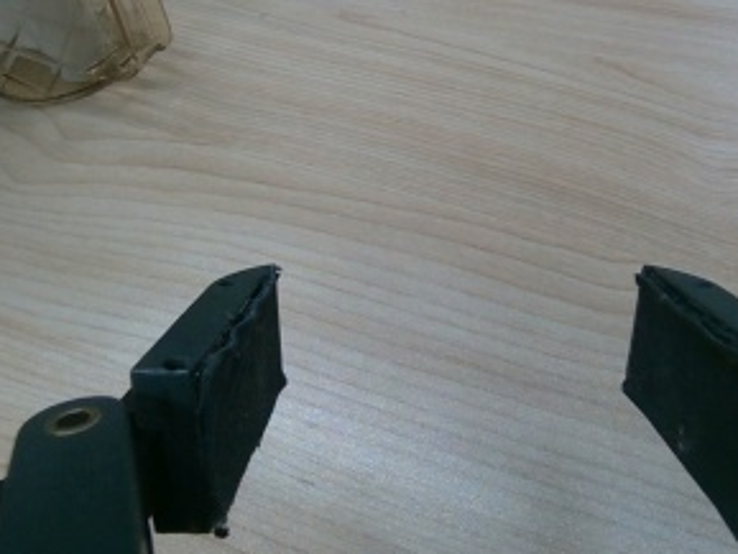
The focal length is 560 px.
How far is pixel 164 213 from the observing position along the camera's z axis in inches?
7.90

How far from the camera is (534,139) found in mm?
201

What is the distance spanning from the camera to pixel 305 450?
151 millimetres

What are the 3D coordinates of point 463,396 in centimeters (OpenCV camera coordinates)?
(2.6, 3.3, 15.3)

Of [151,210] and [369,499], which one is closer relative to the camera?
[369,499]

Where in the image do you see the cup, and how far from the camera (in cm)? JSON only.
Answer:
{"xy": [31, 21], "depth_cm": 21.2}

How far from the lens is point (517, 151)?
0.198m

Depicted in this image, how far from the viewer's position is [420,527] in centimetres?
13.7

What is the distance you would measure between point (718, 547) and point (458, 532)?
6.2 cm

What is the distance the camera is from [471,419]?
150 mm

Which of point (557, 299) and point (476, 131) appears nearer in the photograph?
point (557, 299)

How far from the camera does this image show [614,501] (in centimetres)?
13.5

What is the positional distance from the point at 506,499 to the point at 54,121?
0.223 metres

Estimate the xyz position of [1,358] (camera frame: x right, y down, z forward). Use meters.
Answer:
(-0.111, 0.025, 0.177)

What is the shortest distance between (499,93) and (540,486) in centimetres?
14.8

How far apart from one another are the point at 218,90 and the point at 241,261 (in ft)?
0.294

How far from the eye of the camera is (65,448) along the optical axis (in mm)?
64

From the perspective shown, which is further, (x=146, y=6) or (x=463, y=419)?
(x=146, y=6)
